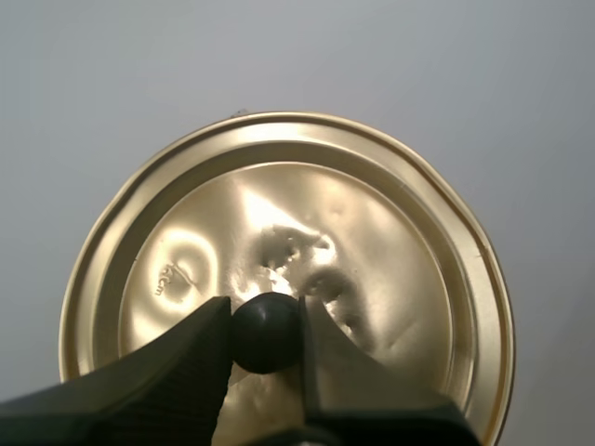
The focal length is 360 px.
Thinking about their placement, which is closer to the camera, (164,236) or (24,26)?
(164,236)

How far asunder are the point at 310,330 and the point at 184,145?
0.093 metres

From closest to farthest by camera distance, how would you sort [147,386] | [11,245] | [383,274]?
[147,386] → [383,274] → [11,245]

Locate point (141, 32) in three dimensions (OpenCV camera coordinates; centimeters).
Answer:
(-12.2, -14.3, 26.8)

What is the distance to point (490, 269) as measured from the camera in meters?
0.131

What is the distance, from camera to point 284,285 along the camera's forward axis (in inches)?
5.39

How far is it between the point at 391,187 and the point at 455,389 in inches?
3.09

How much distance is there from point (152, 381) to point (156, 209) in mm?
90

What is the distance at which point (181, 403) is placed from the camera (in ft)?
0.264

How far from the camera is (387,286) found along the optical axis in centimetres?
13.6

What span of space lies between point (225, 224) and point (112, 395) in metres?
0.087

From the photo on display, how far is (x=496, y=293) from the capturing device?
0.130m

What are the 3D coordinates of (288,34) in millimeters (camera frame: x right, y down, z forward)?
(-11, -138, 264)

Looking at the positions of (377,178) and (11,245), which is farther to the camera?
(11,245)

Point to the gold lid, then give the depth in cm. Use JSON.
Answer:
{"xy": [279, 224], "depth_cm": 14.0}

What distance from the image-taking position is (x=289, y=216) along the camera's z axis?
0.464 feet

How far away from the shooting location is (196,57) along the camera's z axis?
0.263 m

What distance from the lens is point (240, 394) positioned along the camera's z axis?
5.37 inches
